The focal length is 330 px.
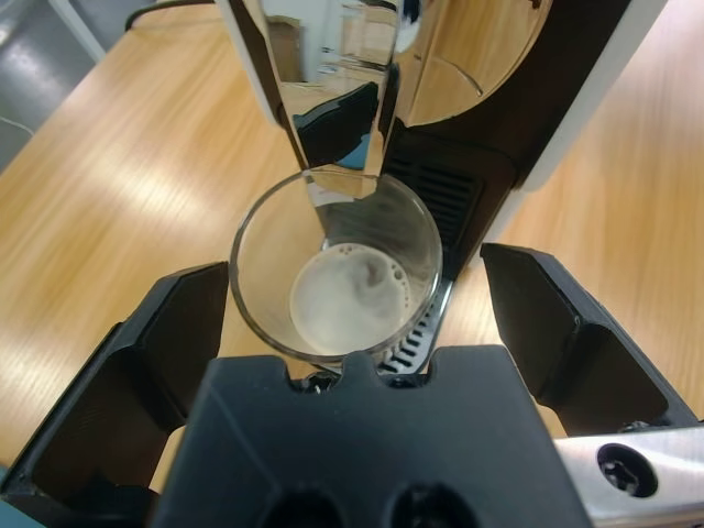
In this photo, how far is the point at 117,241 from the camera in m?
0.24

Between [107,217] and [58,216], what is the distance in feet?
0.14

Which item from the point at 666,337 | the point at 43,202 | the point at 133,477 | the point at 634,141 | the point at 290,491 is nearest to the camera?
the point at 290,491

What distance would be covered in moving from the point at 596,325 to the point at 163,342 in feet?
0.33

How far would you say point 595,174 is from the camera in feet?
0.75

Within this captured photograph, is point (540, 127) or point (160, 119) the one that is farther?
point (160, 119)

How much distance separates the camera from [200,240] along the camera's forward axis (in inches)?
9.31

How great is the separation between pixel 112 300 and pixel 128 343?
0.641 feet

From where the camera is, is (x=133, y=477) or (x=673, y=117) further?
(x=673, y=117)

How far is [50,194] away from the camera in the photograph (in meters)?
0.26

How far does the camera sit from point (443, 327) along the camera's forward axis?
0.662 feet

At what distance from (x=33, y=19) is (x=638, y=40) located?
2.86 meters

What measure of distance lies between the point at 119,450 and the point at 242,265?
0.06m

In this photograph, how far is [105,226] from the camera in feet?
0.81

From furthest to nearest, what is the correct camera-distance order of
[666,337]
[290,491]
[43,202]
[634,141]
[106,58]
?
1. [106,58]
2. [43,202]
3. [634,141]
4. [666,337]
5. [290,491]

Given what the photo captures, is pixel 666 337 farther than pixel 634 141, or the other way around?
pixel 634 141

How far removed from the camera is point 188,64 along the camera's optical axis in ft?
0.99

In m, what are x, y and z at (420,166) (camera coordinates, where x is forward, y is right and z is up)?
(0.110, 0.021, 0.040)

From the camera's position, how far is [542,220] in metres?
0.22

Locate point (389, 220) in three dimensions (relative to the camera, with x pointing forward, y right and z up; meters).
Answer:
(0.128, 0.012, 0.025)

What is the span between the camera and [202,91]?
11.34 inches

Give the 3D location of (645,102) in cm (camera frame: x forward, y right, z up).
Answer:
(24.7, 22.2, 14.2)

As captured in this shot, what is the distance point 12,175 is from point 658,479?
43.3 cm
